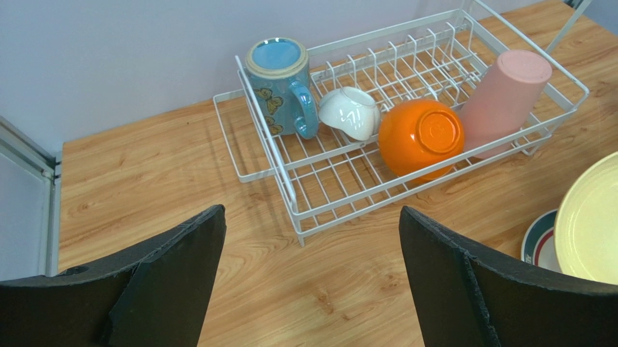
**Question:** In the wrist camera image, does the blue mug need to be moved right or left to be at the pink tumbler?
**Answer:** Right

**Question:** Given a maximum jaw aperture of 7 centimeters, is the orange bowl located at column 420, row 137 narrow enough to be grasped between the jaws? Yes or no?
**Answer:** No

**Question:** If the blue mug were picked up and set down at the orange bowl located at column 420, row 137, which way would it have moved across the image: left or right?
**Answer:** Right

**Question:** Answer right or left: where is the small white bowl located at column 349, row 113 relative to the pink tumbler in the photo?
**Answer:** Left

